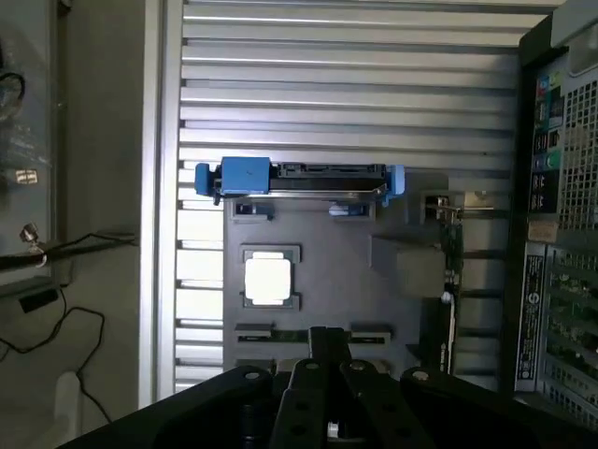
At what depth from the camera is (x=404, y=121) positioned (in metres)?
0.36

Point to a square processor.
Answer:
(269,279)

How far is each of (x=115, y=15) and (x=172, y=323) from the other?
1242 mm

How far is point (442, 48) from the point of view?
14.02 inches

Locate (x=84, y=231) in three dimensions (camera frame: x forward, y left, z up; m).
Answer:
(1.226, 0.718, -0.009)

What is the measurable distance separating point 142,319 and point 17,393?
1304 mm

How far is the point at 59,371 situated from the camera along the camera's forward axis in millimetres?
1257

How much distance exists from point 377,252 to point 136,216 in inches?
42.80

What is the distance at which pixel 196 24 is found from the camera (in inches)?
14.27

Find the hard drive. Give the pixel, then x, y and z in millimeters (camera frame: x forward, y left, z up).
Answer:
(299, 175), at (208, -1, 30)

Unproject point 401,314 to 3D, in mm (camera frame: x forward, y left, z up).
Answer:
(355, -100, -83)

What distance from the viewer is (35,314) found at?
125.4cm

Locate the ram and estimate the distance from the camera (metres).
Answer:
(286, 335), 0.360 metres

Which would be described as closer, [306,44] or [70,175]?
[306,44]

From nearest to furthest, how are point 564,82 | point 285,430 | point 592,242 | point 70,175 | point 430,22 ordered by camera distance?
point 285,430 → point 592,242 → point 564,82 → point 430,22 → point 70,175

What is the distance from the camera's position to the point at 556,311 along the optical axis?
0.32m

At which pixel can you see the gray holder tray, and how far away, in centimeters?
(326, 253), 35.6 centimeters

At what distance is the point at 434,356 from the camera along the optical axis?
29.1cm

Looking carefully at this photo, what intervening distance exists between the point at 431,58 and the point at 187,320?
35.6cm

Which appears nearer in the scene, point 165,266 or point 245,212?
point 245,212

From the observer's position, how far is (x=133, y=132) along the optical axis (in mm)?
1204

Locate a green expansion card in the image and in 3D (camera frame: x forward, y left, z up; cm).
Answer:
(452, 271), at (28.3, -11.9, -3.3)
